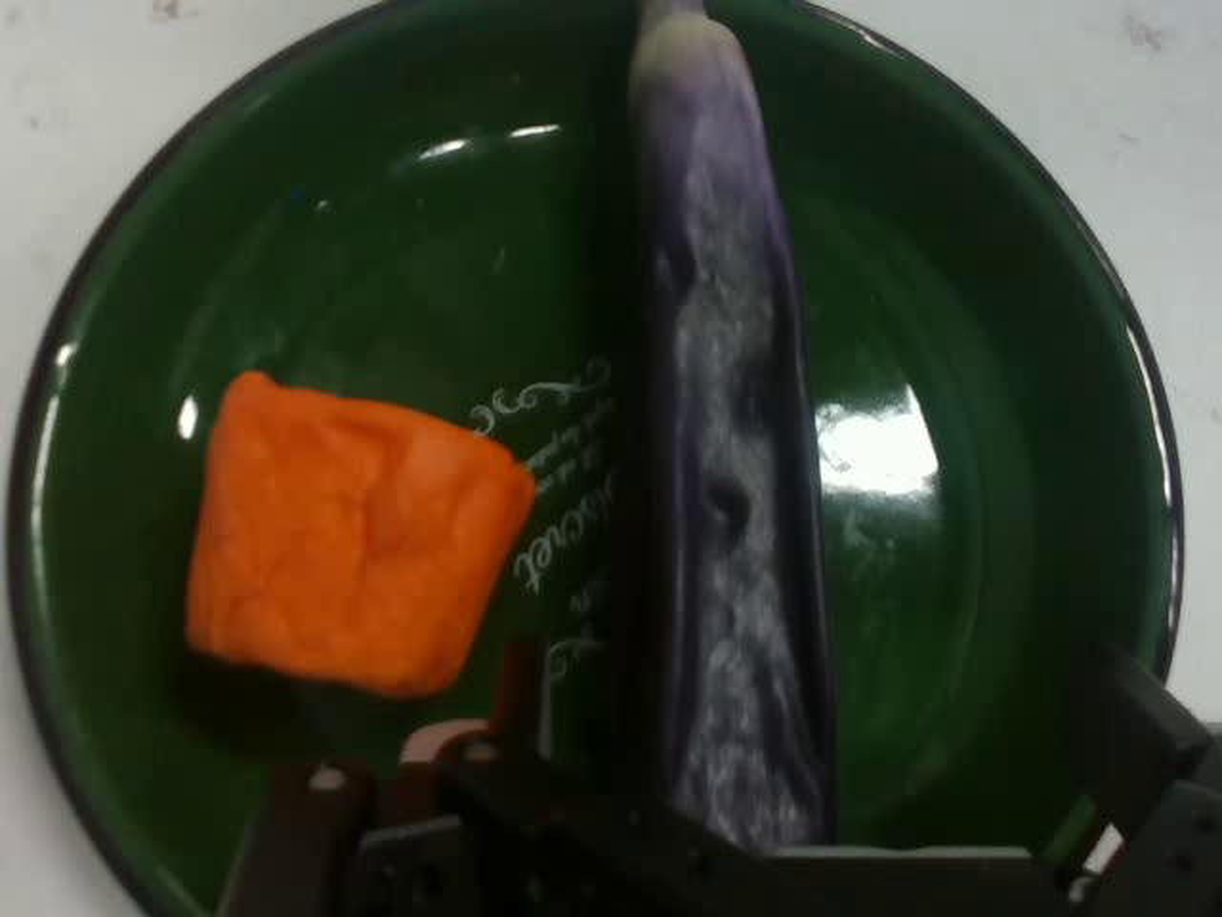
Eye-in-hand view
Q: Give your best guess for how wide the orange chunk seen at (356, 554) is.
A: 0.052m
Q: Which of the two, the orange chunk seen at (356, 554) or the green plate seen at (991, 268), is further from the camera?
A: the green plate
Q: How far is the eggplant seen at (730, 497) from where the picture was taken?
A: 0.206m
